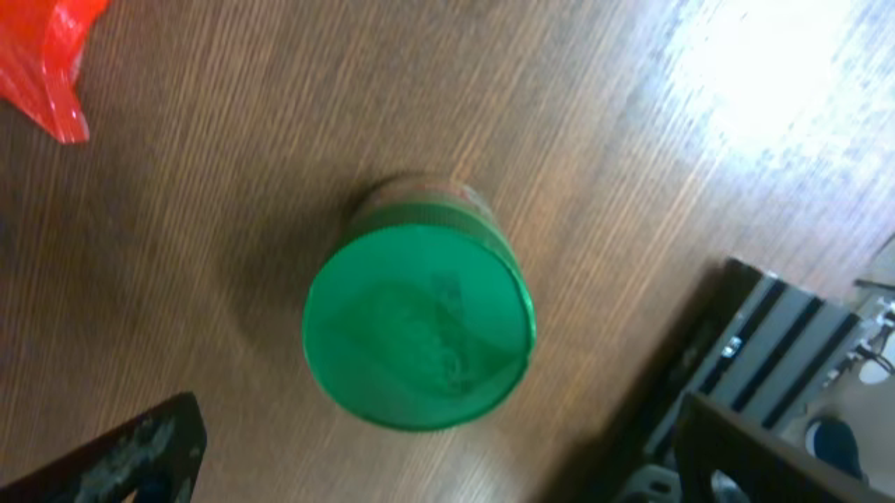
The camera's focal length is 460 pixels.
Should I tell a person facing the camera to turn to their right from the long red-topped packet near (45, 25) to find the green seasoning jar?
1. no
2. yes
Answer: 1.
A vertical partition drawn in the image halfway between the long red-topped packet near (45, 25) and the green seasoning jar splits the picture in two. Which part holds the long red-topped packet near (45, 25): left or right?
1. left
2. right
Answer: 1.
